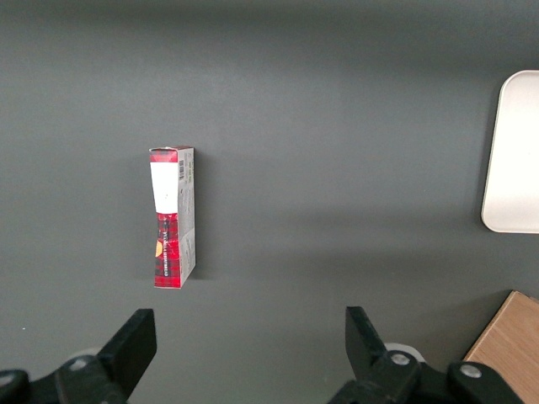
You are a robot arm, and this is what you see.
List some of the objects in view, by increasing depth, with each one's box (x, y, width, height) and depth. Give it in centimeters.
red and white box: [150, 146, 45, 143]; 42.6 cm
brown wooden block: [464, 291, 75, 113]; 53.1 cm
white tray: [482, 71, 57, 162]; 53.7 cm

